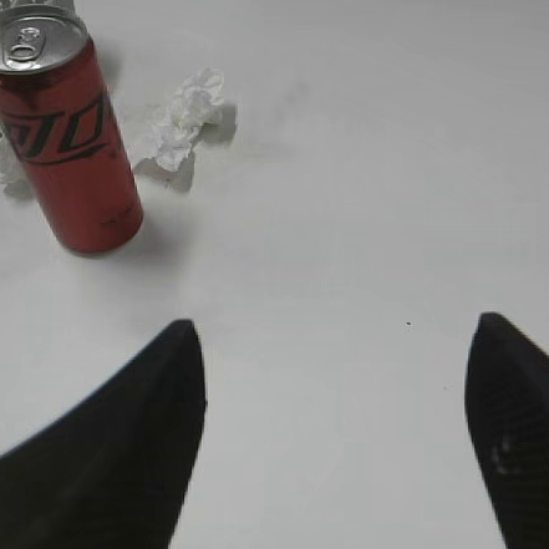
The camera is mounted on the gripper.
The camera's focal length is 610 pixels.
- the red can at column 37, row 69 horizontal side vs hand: left
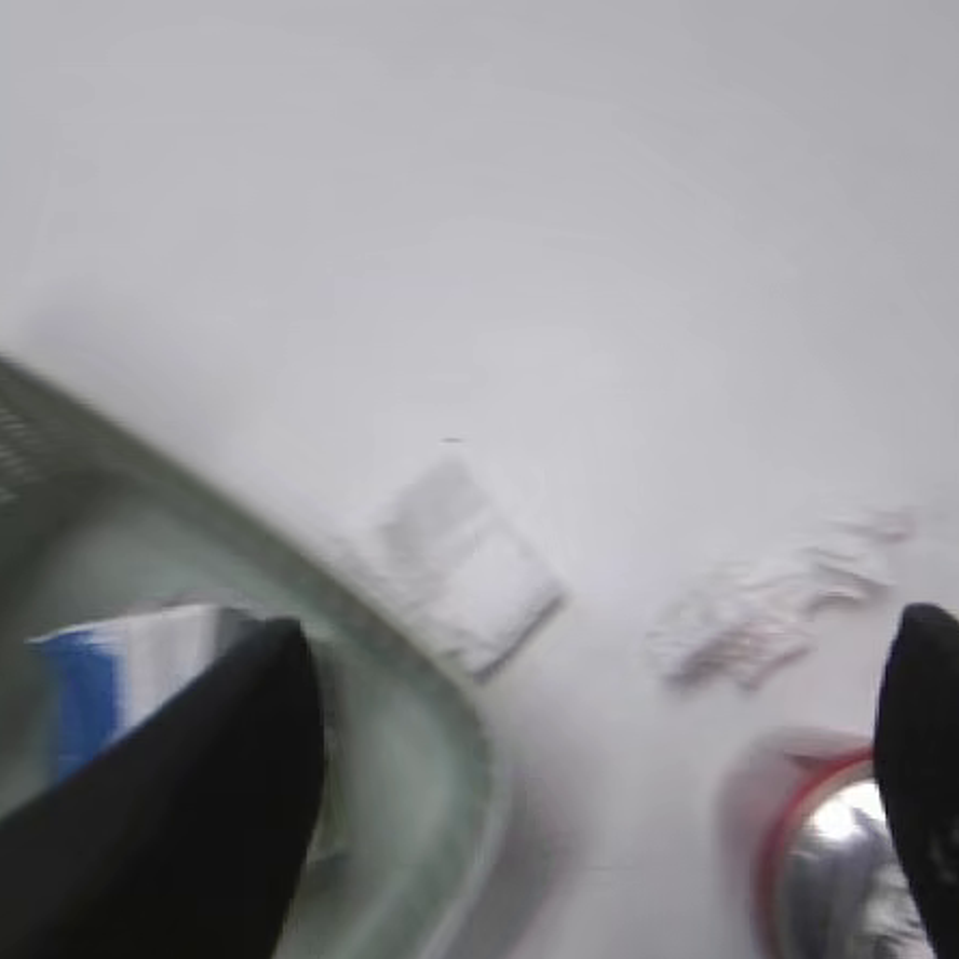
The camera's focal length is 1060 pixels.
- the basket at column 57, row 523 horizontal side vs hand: left
